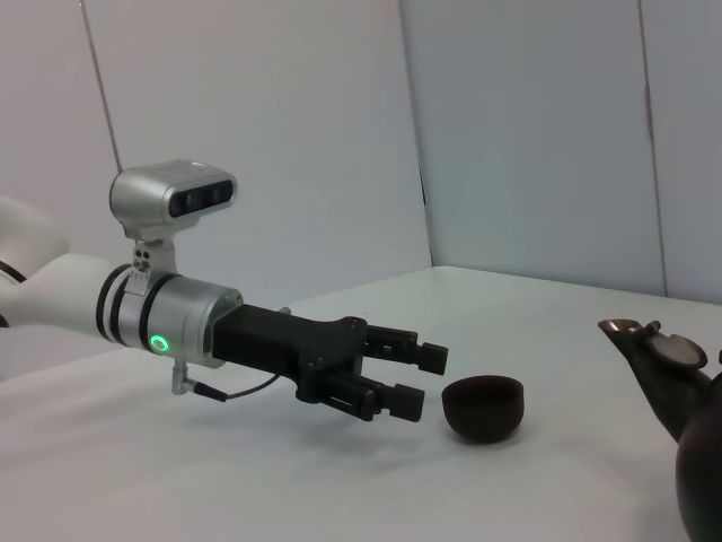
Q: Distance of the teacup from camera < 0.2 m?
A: No.
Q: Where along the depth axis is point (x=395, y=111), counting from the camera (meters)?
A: 0.940 m.
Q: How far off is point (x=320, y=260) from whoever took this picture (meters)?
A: 0.910 m.
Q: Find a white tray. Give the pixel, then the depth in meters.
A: I don't see a white tray.
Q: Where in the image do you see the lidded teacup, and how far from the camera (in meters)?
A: There isn't a lidded teacup in this view.
